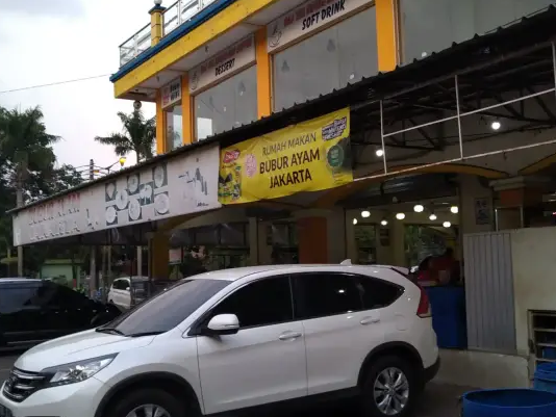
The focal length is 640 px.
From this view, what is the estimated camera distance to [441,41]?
456 inches

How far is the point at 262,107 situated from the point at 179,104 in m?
4.97

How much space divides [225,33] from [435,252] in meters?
7.85

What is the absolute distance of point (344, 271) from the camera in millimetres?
6897

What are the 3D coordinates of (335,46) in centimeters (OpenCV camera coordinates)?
(124, -349, 1385)

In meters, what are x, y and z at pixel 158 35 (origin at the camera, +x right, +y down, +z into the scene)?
(-3.68, -5.33, 19.87)

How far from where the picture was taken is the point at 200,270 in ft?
81.1

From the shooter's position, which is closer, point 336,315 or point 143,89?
point 336,315

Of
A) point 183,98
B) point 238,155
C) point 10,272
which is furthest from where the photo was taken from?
point 10,272

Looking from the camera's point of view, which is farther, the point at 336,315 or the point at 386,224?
the point at 386,224

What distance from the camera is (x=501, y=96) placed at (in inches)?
353

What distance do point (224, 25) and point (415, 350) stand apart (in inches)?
451

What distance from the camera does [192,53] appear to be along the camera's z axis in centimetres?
1761

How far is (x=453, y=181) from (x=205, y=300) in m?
7.41

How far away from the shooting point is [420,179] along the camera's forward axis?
12201mm

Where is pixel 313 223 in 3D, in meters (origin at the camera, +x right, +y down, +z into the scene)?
(0.82, 0.33, 14.63)

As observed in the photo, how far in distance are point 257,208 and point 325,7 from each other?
5095mm

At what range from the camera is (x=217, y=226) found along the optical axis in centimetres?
2007

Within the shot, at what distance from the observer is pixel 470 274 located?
873cm

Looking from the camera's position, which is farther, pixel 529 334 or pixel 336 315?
pixel 529 334

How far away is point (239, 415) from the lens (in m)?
5.78

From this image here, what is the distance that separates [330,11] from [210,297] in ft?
30.6

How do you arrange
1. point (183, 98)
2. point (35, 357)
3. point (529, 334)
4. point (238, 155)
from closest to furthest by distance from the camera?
point (35, 357) < point (529, 334) < point (238, 155) < point (183, 98)
